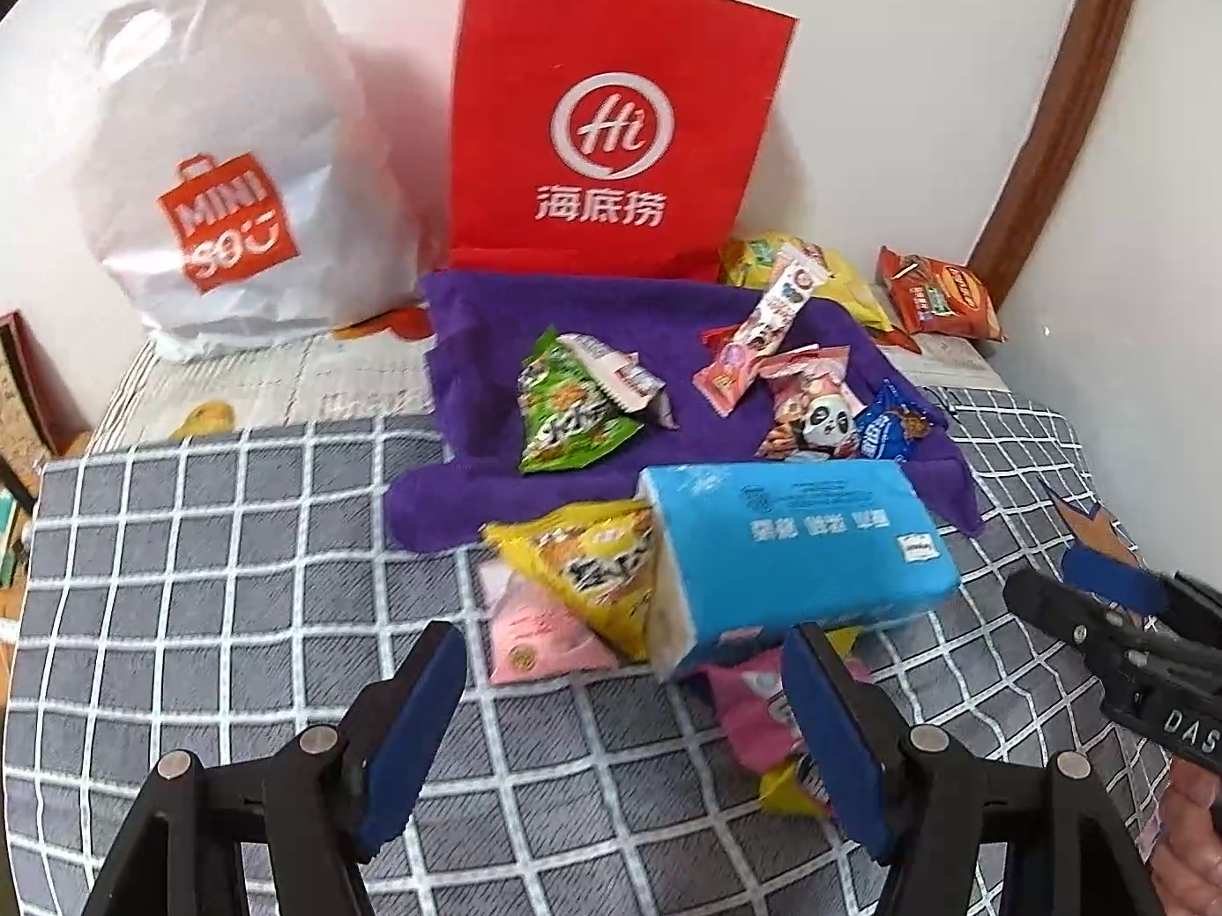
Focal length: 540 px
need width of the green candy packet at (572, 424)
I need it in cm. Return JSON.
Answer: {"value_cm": 6.2}
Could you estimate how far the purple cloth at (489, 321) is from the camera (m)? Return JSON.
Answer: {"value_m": 0.358}
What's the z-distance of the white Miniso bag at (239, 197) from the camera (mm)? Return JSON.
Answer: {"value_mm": 241}
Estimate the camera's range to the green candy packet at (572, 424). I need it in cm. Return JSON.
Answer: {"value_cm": 28.8}
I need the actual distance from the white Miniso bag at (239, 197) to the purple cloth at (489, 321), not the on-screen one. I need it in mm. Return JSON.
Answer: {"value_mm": 202}
